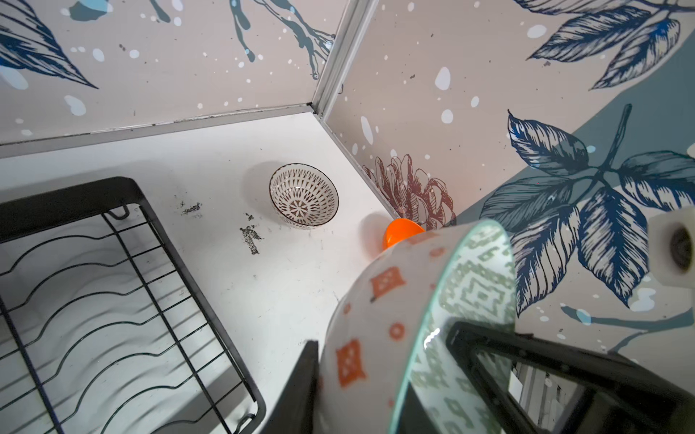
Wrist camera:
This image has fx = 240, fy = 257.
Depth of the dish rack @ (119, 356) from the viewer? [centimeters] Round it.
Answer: Depth: 25cm.
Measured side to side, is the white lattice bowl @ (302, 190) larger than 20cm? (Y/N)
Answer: N
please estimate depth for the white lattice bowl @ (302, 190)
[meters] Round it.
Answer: Roughly 0.44m from the viewpoint.
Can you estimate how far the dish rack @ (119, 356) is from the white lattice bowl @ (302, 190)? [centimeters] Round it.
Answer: I get 30cm.
